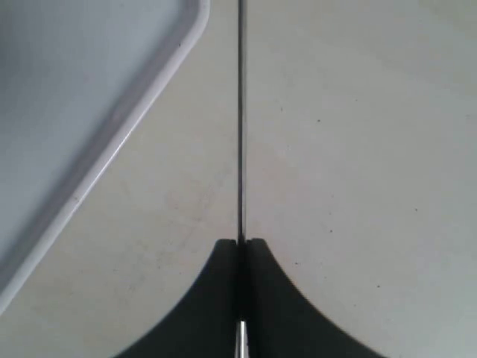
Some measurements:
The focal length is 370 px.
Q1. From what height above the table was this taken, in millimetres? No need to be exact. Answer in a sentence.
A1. The camera is 217 mm above the table.

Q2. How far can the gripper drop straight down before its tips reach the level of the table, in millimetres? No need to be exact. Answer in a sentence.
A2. The tool tip's height over the table is 96 mm.

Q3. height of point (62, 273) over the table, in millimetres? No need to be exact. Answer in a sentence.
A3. Measured up from the table, point (62, 273) is at 0 mm.

